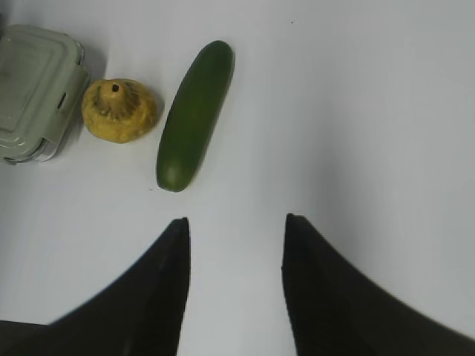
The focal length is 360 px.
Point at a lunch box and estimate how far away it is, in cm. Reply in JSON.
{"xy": [33, 88], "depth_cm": 37.8}
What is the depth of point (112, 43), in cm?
45.6
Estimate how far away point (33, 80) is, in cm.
38.1
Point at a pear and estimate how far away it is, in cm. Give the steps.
Pixel: (120, 111)
Opposite edges: (82, 110), (159, 110)
Size in the image = 159 − 82 = 77 px
Real size ≈ 7.8 cm
Depth = focal length × real size ÷ size in the image = 360 × 7.8 ÷ 77 = 36.5 cm
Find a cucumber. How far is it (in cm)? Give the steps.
Pixel: (194, 113)
Opposite edges: (166, 190), (220, 40)
Size in the image = √((220 − 166)² + (190 − 40)²) = 159 px
Real size ≈ 17.7 cm
Depth = focal length × real size ÷ size in the image = 360 × 17.7 ÷ 159 = 40.1 cm
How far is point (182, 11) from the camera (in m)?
0.458
